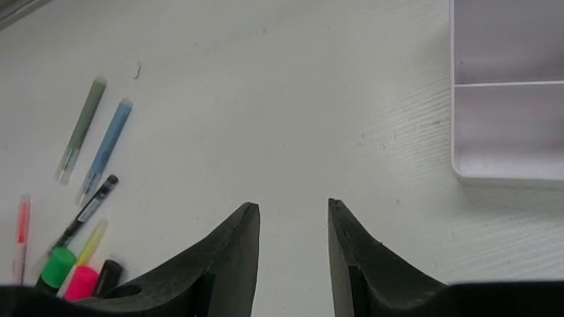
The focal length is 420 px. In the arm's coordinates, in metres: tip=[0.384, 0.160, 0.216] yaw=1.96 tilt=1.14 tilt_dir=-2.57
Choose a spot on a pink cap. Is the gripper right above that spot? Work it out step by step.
Pink cap: at (82, 285)
Spot straight below the gripper: (395, 232)
Offset right in the picture ≈ -0.300 m
Offset up in the picture ≈ -0.044 m
Picture right, in the arm's axes = (cos(yaw), sin(yaw)) = (cos(1.96), sin(1.96)) = (-0.379, 0.925)
Picture up, in the arm's axes = (-sin(yaw), cos(yaw)) = (-0.925, -0.379)
Move = offset right × picture right + offset up × picture up = -0.300 × (-0.379, 0.925) + (-0.044) × (-0.925, -0.379) = (0.154, -0.261) m
Goal = tip + move = (0.384, 0.160) + (0.154, -0.261) = (0.538, -0.101) m
Length of the move = √(0.154² + (-0.261)²) = 0.303 m
Lined up (within 0.02 m)? 0.303 ≥ 0.02, so no
